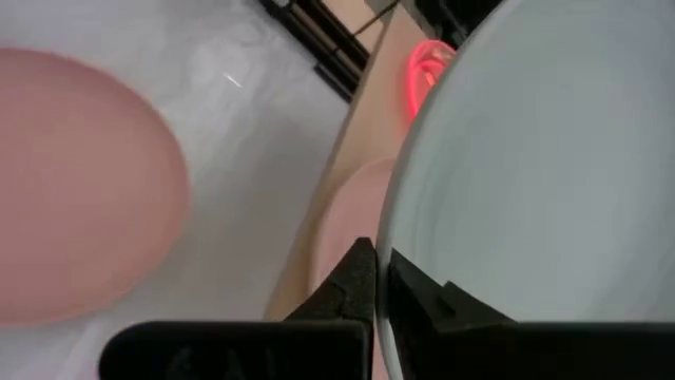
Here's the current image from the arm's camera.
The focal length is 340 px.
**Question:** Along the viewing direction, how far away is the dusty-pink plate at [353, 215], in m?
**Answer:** 0.251 meters

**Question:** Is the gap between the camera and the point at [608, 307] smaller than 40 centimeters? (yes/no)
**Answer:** yes

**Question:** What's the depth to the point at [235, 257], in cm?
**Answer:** 33.9 centimeters

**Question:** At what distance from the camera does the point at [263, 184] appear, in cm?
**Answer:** 37.4 centimeters

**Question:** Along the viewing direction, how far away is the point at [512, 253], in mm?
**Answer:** 139 millimeters

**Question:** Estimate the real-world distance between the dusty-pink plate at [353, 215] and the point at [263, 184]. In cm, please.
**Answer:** 15.7 centimeters

